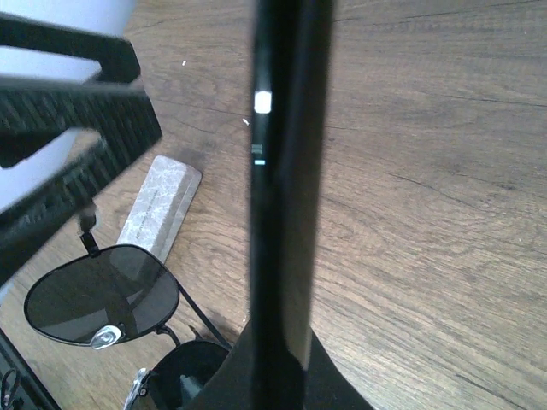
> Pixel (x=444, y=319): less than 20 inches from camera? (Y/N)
Y
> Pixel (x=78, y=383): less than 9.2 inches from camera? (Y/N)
N
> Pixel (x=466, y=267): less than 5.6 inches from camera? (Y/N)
N
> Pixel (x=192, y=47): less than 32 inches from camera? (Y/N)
Y
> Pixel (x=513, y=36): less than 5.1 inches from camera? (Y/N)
N
